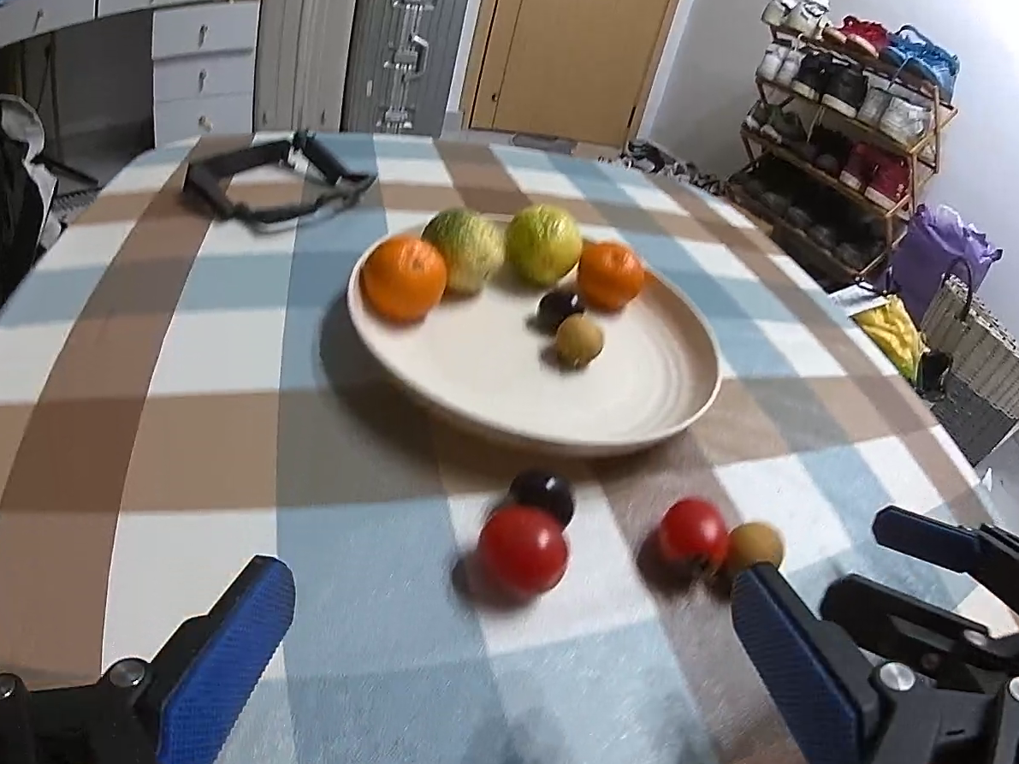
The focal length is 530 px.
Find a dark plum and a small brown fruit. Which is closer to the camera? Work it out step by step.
Dark plum: pixel (544, 495), depth ≈ 18.3 cm
Small brown fruit: pixel (580, 340), depth ≈ 25.5 cm
Compare the depths: 18.3 < 25.5
Answer: dark plum
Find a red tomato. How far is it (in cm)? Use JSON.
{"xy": [523, 549], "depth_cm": 16.0}
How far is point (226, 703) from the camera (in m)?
0.07
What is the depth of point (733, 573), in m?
0.19
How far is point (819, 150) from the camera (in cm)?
133.8
